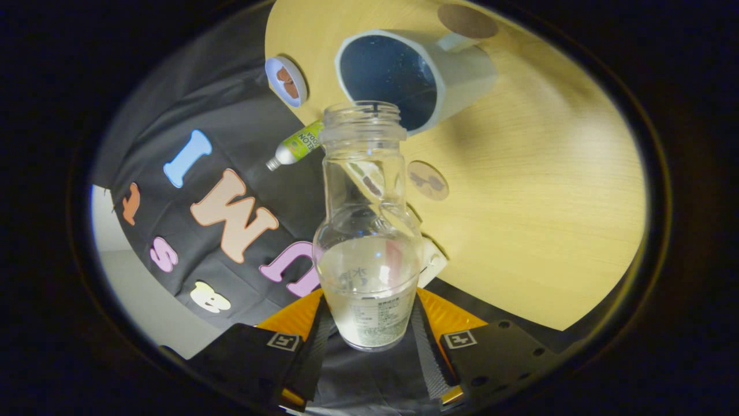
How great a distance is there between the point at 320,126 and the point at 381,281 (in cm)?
40.4

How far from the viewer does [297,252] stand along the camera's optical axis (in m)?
0.76

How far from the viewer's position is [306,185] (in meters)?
0.71

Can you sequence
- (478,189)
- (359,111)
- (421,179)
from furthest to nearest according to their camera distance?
(421,179)
(478,189)
(359,111)

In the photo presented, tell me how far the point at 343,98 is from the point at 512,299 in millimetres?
685

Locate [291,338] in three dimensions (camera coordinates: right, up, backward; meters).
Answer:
(-0.039, -0.066, -0.064)

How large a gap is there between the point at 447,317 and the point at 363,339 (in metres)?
0.07

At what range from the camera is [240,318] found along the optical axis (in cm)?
69.8

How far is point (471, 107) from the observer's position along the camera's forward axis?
0.482ft

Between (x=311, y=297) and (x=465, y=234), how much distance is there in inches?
12.38

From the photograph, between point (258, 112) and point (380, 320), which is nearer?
point (380, 320)

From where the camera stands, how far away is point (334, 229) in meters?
0.09

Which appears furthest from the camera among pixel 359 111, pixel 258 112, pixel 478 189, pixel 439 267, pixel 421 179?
pixel 258 112

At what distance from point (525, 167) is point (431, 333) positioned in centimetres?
20.1

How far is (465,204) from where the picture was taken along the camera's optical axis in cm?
27.9

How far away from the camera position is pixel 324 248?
0.09 meters

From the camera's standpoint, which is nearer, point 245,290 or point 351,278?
point 351,278

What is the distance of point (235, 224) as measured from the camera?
63.2cm

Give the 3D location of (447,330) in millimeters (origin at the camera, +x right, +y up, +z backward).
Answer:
(38, -69, -76)

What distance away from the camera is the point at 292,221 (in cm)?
72.4

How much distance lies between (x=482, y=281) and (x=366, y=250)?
19.65 inches

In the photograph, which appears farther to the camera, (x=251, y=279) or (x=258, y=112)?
(x=251, y=279)

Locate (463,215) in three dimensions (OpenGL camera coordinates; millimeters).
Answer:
(153, 1, -301)
